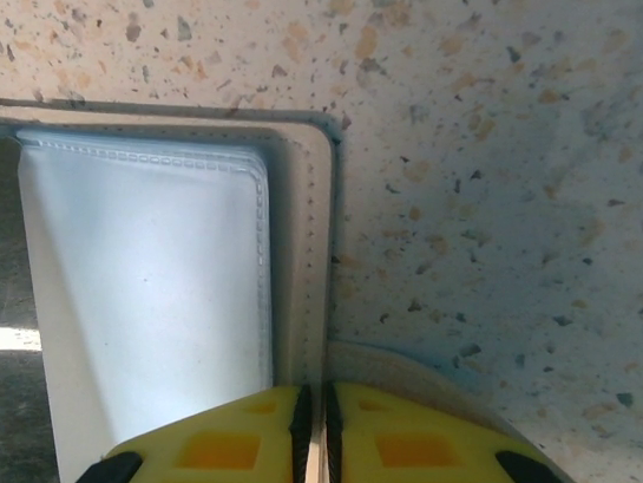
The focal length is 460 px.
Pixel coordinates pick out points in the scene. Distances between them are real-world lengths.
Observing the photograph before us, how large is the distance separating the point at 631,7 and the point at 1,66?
10.6 centimetres

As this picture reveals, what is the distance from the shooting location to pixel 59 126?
88 millimetres

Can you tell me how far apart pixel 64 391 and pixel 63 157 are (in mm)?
55

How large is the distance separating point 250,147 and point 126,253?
0.033 m

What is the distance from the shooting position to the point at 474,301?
0.262 feet

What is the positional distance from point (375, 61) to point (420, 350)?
0.051 metres

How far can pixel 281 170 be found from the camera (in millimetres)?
78

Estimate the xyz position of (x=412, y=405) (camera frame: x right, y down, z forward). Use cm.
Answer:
(1.5, 2.8, 7.9)

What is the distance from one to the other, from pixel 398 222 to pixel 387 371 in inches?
1.15

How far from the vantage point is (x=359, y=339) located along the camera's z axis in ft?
0.289

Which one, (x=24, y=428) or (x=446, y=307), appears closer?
(x=446, y=307)

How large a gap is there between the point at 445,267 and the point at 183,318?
50 mm

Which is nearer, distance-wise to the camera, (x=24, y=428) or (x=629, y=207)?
(x=629, y=207)

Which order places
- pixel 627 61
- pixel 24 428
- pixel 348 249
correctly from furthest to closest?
pixel 24 428
pixel 348 249
pixel 627 61

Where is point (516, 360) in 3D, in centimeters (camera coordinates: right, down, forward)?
(3.4, 2.1, 8.2)

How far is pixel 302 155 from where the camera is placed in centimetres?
7.7

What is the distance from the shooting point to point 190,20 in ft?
0.245

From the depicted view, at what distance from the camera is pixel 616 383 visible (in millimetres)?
79

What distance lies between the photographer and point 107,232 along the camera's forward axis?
0.288ft

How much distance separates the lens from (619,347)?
7.6cm

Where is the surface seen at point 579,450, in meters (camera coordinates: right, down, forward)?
(0.047, 0.038, 0.085)

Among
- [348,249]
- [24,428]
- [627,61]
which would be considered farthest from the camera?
[24,428]
